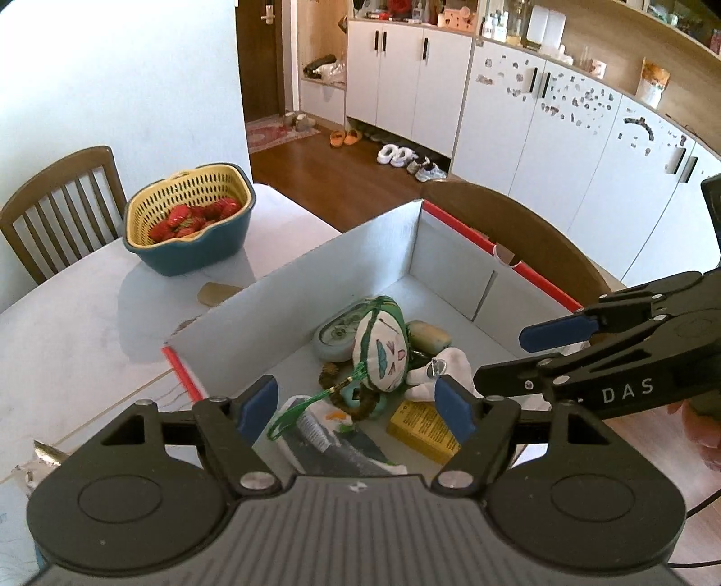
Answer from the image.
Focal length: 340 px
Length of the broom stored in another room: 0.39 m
What's the 3D distance the green tassel at (383,354) to the yellow packet at (422,431)? Answer in a sentence.
A string stretched from the green tassel at (383,354) to the yellow packet at (422,431) would measure 7.6 centimetres.
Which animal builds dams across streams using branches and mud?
The beaver
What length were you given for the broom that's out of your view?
The broom's length was given as 0.39 m.
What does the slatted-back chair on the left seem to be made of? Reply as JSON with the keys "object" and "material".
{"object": "chair", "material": "wood"}
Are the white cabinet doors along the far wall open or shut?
Shut
Is the pale green round case at (336,336) at less than 20 centimetres from the camera?
no
In this picture, how far from the camera is the spot at (451,365)? Answer in a sentence.
The camera depth at the spot at (451,365) is 26.7 centimetres.
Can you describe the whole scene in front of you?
I'm looking down at a table in a home, with a white, red-edged open container holding assorted small items in front of my gripper. A basket of red fruit sits on the table to the left. Behind it are white cabinets, a dark wooden floor and several shoes near a door.
Pick the nearer of the small yellow cylinder at (431,336) and the table at (83,308). Answer in a sentence.
Measured from the camera, the closer of the small yellow cylinder at (431,336) and the table at (83,308) is the small yellow cylinder.
